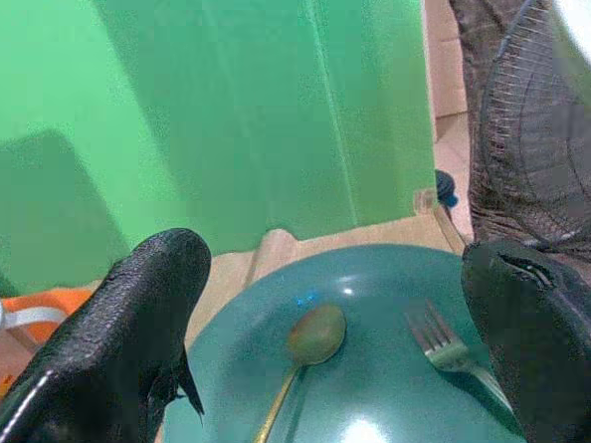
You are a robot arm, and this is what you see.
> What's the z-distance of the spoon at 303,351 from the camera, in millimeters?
That's 242 millimeters.
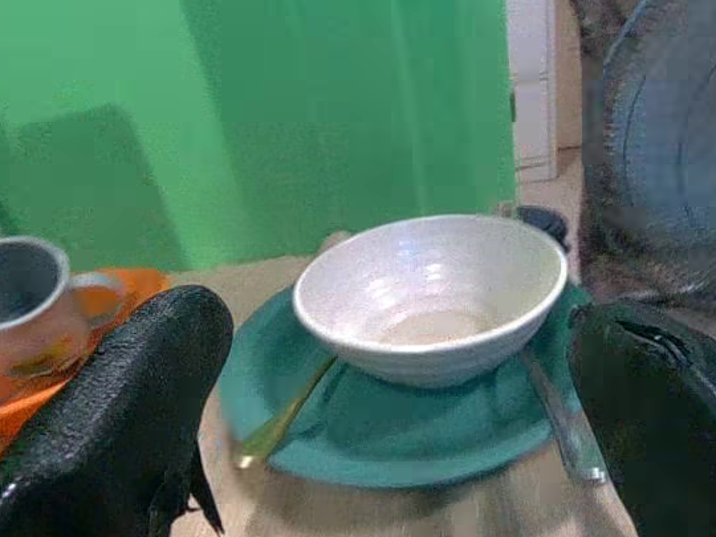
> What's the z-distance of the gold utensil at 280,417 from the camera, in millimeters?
That's 267 millimeters.
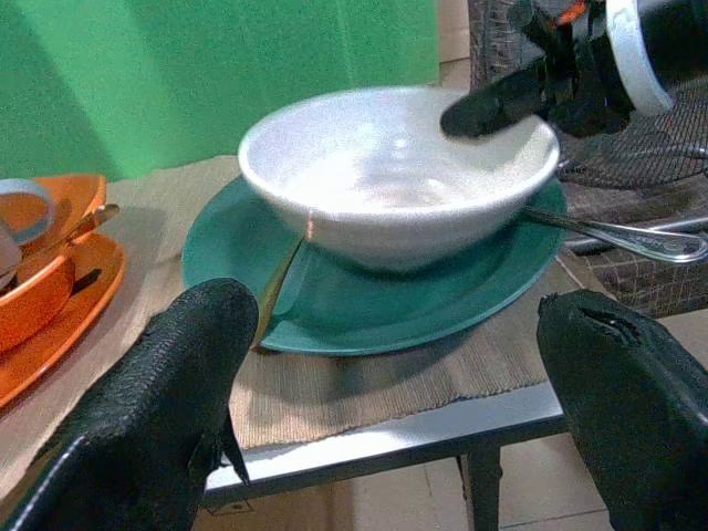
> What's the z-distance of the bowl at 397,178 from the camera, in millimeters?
That's 295 millimeters.
